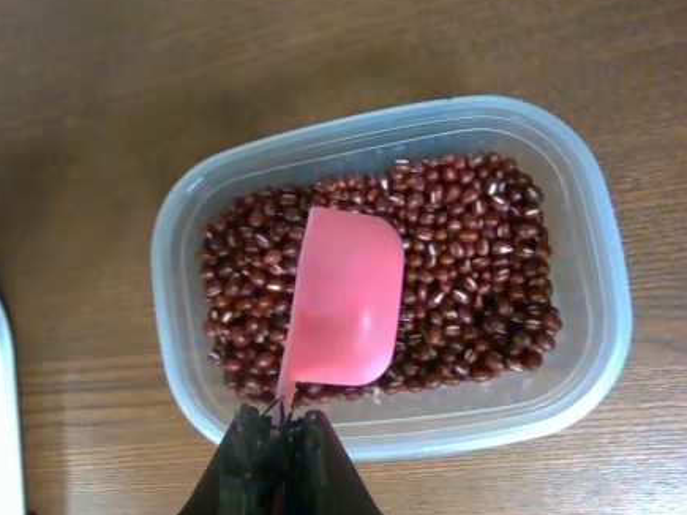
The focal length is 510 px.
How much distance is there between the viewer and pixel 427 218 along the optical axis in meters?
0.21

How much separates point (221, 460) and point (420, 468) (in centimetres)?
19.7

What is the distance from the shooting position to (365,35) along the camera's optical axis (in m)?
0.26

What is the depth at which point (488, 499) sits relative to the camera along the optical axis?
0.796 ft

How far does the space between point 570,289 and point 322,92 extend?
0.15 metres

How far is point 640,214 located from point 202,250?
7.54 inches

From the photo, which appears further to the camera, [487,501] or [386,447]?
[487,501]

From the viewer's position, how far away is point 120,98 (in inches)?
10.97

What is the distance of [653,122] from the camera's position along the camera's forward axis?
0.788 ft

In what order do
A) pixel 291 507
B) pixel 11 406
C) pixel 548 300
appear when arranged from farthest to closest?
pixel 11 406
pixel 548 300
pixel 291 507

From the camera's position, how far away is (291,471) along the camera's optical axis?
0.07m

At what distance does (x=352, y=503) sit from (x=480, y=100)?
14.5cm

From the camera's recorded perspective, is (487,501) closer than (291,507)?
No

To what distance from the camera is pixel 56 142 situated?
11.15 inches

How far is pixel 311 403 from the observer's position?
0.677ft

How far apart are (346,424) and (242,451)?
0.12 m

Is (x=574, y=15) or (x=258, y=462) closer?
(x=258, y=462)

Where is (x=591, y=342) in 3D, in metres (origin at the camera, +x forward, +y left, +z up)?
(0.174, -0.079, -0.027)

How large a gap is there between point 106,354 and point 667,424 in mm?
272

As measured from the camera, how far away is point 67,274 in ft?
0.91

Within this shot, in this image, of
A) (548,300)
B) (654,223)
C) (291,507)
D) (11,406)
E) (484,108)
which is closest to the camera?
(291,507)

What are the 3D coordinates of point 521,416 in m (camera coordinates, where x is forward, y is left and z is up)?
(0.174, -0.057, -0.052)

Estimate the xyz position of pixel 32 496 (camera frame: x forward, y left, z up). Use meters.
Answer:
(0.275, 0.177, -0.136)
